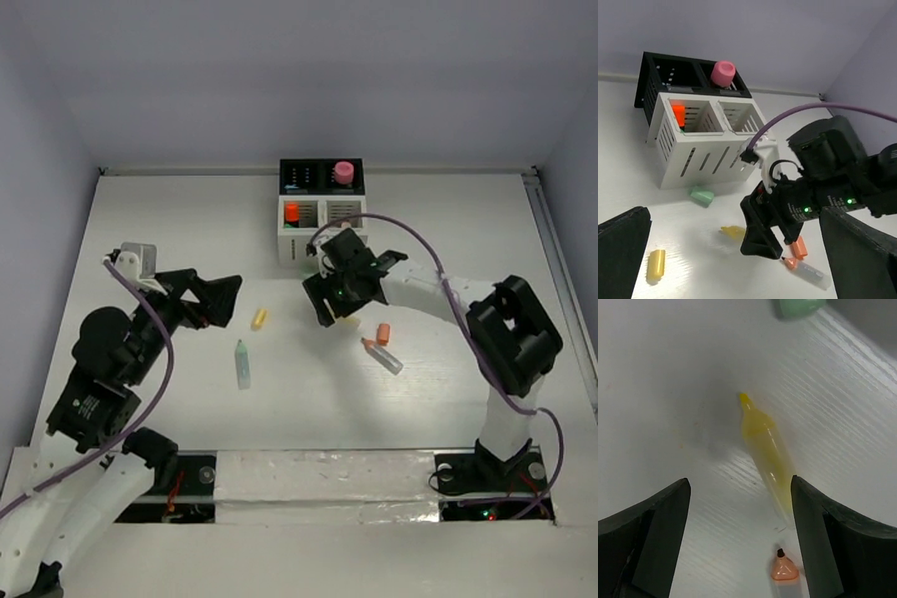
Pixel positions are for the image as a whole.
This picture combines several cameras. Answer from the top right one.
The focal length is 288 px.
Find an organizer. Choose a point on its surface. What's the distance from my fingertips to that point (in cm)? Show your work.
Where the fingertips would meet: at (734, 211), depth ≈ 14.9 cm
Organizer: at (703, 143), depth ≈ 44.2 cm
Ahead = object depth - fingertip depth = 44.2 - 14.9 = 29.3 cm
Right of the fingertips ≈ -5.9 cm
Down from the fingertips ≈ -7.3 cm
Straight-line distance = sqrt(ahead^2 + right^2 + down^2) = sqrt(29.3^2 + (-5.9)^2 + (-7.3)^2) = 30.8 cm
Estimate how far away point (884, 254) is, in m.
0.083
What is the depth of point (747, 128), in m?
0.564
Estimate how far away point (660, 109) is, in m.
0.476
